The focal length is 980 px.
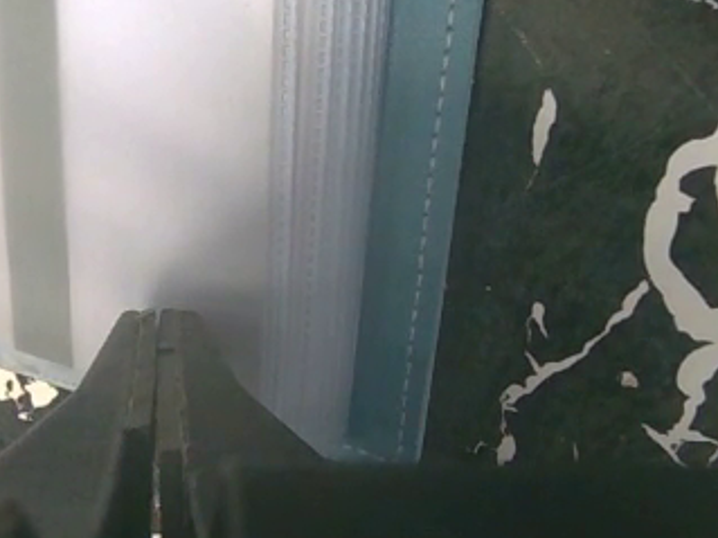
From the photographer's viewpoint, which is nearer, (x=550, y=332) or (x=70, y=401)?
(x=70, y=401)

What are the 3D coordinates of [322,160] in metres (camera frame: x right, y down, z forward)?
(-0.005, -0.015, 0.136)

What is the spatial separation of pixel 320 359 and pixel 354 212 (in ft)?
0.07

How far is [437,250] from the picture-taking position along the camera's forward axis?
0.485ft

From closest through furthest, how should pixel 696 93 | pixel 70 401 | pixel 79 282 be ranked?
pixel 70 401 → pixel 696 93 → pixel 79 282

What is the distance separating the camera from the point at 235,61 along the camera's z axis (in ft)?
0.43

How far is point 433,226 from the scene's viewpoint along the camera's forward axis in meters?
0.15

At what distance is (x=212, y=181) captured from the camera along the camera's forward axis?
0.458 feet

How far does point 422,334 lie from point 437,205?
0.02 m

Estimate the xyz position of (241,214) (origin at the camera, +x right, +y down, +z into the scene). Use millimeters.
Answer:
(-17, -8, 140)

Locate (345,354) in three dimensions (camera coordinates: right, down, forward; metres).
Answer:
(-0.003, 0.013, 0.152)

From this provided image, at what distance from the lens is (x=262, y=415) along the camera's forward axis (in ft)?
0.32

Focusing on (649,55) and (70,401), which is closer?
(70,401)

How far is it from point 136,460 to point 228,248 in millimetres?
60

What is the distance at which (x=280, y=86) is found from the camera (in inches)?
5.14

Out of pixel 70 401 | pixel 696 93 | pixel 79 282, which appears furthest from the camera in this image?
pixel 79 282

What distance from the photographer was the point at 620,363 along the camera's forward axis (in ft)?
0.48

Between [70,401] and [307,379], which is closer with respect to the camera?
[70,401]

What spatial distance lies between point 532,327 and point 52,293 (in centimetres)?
7.6

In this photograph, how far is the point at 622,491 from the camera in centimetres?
3.6

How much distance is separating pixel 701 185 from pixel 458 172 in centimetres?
3.1

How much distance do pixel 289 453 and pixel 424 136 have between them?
0.214 feet

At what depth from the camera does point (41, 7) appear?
0.14 m
